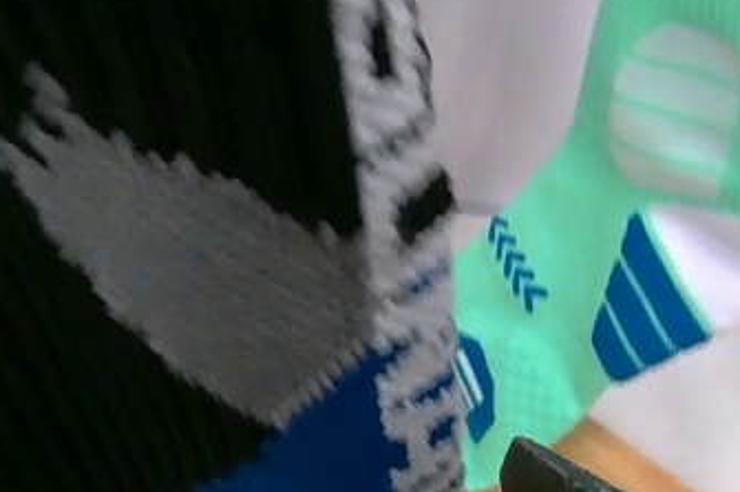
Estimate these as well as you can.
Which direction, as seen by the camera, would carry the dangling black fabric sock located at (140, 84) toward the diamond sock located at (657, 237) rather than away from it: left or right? right
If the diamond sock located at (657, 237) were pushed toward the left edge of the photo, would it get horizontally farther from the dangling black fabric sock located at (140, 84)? no
